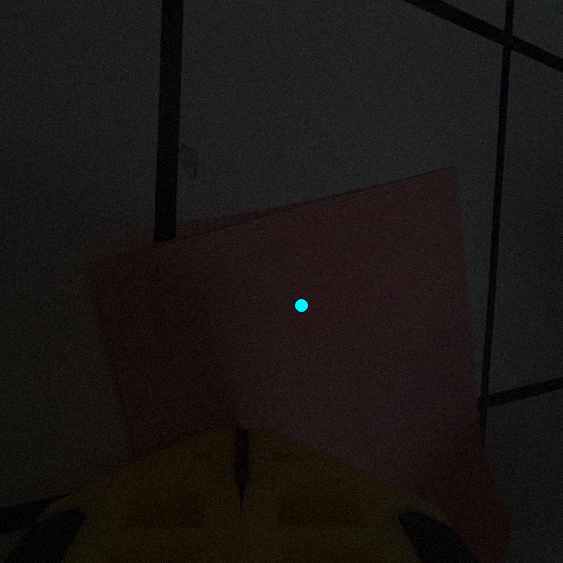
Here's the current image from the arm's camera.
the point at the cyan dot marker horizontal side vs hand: right
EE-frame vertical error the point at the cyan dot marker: 0.02 m up
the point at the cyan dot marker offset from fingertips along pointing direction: 0.02 m
